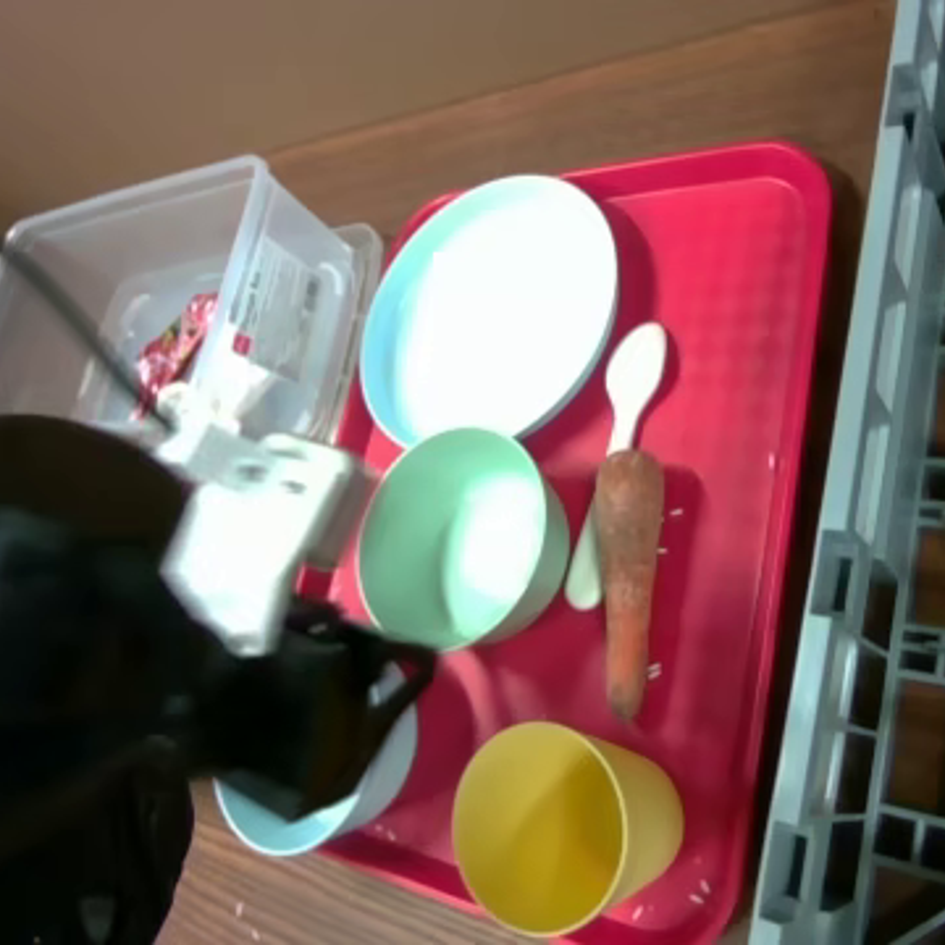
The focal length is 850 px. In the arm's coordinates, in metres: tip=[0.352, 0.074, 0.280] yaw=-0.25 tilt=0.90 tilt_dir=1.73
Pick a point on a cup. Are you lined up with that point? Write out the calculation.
Cup: at (568, 809)
Spot straight below the gripper: (919, 797)
Error right in the picture ≈ -0.146 m
Error up in the picture ≈ -0.005 m
Picture right, in the arm's axes = (cos(yaw), sin(yaw)) = (cos(-0.25), sin(-0.25)) = (0.969, -0.247)
Picture up, in the arm's axes = (-sin(yaw), cos(yaw)) = (0.247, 0.969)
Move = error right × picture right + error up × picture up = -0.146 × (0.969, -0.247) + (-0.005) × (0.247, 0.969) = (-0.143, 0.031) m
Goal = tip + move = (0.352, 0.074) + (-0.143, 0.031) = (0.209, 0.105) m
Distance to move = √((-0.143)² + 0.031²) = 0.146 m
Lined up (within 0.02 m)? 0.146 ≥ 0.02, so no
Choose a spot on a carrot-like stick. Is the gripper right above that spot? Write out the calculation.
Carrot-like stick: at (633, 476)
Spot straight below the gripper: (919, 797)
Error right in the picture ≈ -0.110 m
Error up in the picture ≈ 0.143 m
Picture right, in the arm's axes = (cos(yaw), sin(yaw)) = (cos(-0.25), sin(-0.25)) = (0.969, -0.247)
Picture up, in the arm's axes = (-sin(yaw), cos(yaw)) = (0.247, 0.969)
Move = error right × picture right + error up × picture up = -0.110 × (0.969, -0.247) + 0.143 × (0.247, 0.969) = (-0.071, 0.166) m
Goal = tip + move = (0.352, 0.074) + (-0.071, 0.166) = (0.281, 0.240) m
Distance to move = √((-0.071)² + 0.166²) = 0.181 m
Lined up (within 0.02 m)? 0.181 ≥ 0.02, so no
